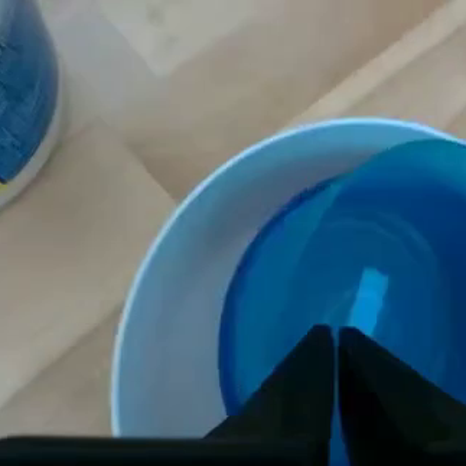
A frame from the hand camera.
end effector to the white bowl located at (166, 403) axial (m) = 0.026
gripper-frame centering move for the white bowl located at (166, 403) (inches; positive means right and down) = -1.9, 1.4
